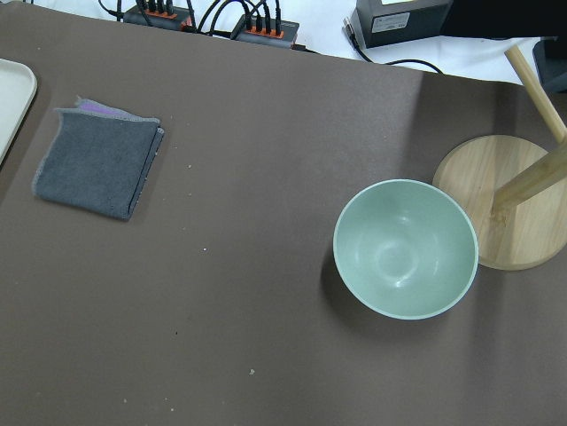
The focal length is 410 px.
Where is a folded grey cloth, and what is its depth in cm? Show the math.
Location: (99, 164)
Endpoints: (84, 209), (112, 108)
Size in the image = √((112 - 84)² + (209 - 108)²) = 105 px
True size ≈ 12.9 cm
Distance from the camera = focal length × true size / size in the image = 410 × 12.9 / 105 = 50.4 cm
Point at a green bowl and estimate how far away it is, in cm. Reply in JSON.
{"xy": [406, 248], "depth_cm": 43.3}
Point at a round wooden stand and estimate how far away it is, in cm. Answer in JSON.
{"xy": [500, 200], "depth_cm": 42.5}
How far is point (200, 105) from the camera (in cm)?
50.8
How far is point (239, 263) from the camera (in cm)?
45.1
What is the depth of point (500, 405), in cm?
39.7
